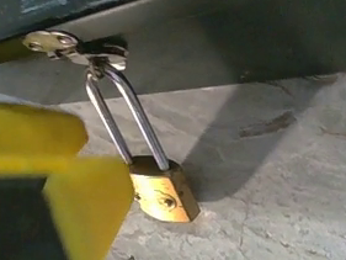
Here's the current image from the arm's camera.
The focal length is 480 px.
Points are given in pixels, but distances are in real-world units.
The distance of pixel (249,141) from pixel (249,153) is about 0.2 inches.
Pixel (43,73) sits 8.2 inches from the camera.
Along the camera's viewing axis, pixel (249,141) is 7.7 inches out.
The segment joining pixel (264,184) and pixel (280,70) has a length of 1.7 inches.
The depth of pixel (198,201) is 8.1 inches.
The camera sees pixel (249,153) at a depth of 7.6 inches.
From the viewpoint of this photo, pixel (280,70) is 7.0 inches away.
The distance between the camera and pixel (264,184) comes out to 7.3 inches.
